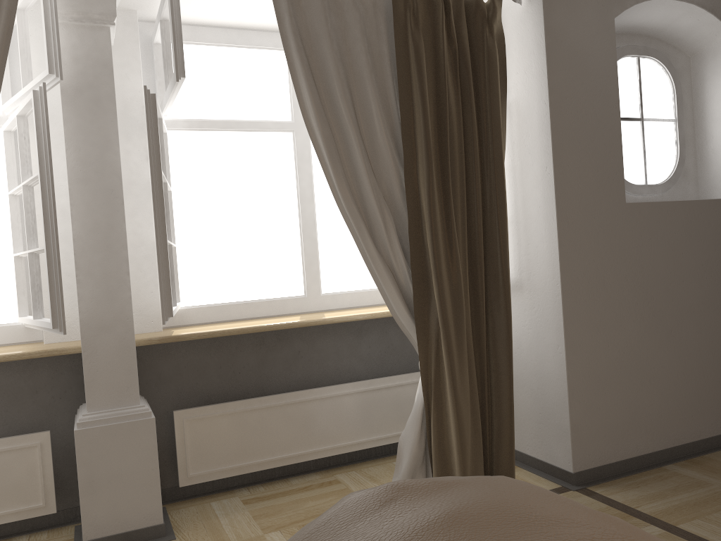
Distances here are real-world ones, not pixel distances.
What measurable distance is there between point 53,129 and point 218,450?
5.35 feet

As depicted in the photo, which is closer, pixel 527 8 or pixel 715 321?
pixel 527 8

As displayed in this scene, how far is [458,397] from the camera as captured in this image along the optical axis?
2529mm

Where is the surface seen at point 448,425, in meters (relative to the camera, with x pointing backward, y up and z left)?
(-2.60, -0.65, -0.36)

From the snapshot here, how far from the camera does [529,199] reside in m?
2.90

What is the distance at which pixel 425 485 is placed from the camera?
1.73 ft

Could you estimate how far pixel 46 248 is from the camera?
2.26 m

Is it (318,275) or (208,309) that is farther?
(318,275)

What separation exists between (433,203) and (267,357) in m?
1.21

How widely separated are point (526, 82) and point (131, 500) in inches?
97.3

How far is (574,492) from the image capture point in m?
2.71

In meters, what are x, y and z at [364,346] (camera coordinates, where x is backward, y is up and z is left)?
(-3.35, -0.41, -0.02)

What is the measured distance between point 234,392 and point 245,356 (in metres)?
0.18

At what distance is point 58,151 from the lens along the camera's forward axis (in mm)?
2769

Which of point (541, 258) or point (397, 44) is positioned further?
point (541, 258)

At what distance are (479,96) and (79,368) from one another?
7.04ft

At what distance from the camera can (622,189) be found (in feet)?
9.50

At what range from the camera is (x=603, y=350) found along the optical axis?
112 inches

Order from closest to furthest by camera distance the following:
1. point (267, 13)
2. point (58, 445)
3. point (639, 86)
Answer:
point (58, 445) → point (267, 13) → point (639, 86)

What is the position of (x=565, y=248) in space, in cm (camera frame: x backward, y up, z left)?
(-276, 10, -90)

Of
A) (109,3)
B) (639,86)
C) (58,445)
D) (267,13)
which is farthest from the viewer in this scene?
(639,86)

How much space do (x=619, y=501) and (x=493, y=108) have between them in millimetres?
1732

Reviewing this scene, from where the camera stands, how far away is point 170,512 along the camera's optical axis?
9.20 feet
